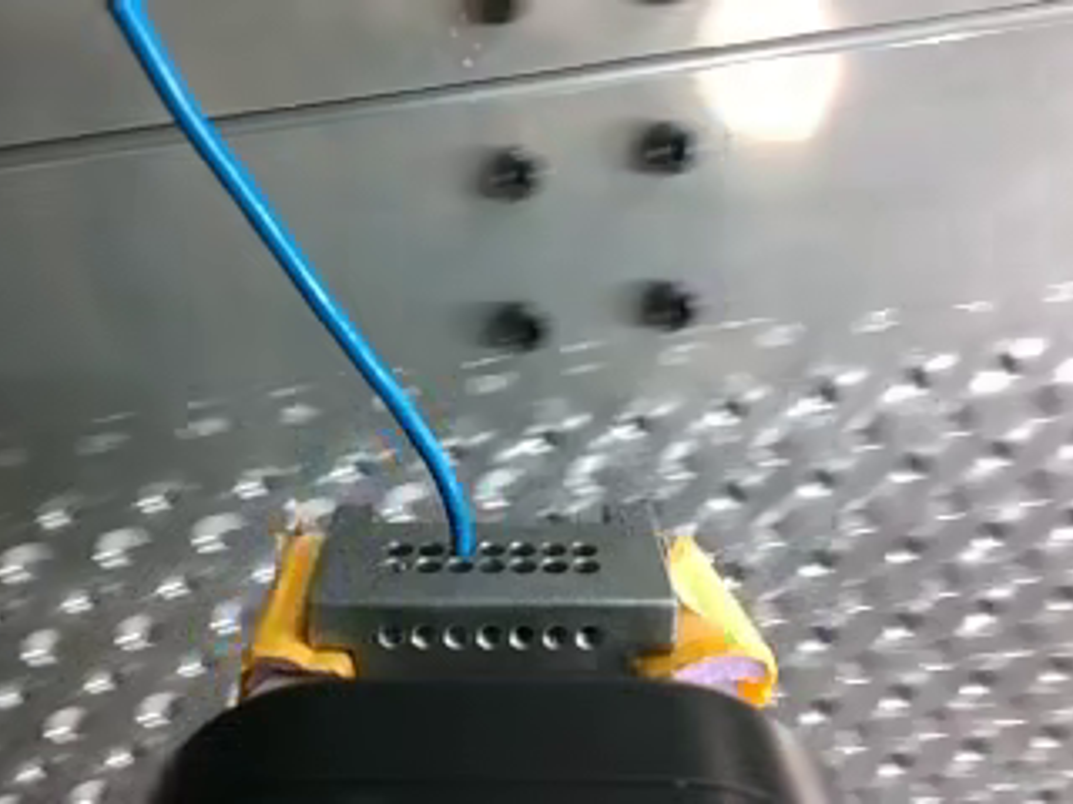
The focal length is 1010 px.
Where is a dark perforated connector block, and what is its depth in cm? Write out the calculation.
Position in the image: (554, 608)
Opposite edges: (313, 592), (668, 592)
Size in pixels = 668 - 313 = 355 px
Real size ≈ 4.0 cm
Depth = focal length * real size / size in pixels = 1010 * 4.0 / 355 = 11.4 cm
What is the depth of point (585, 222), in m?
0.197
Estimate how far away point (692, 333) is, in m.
0.207
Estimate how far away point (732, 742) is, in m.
0.078
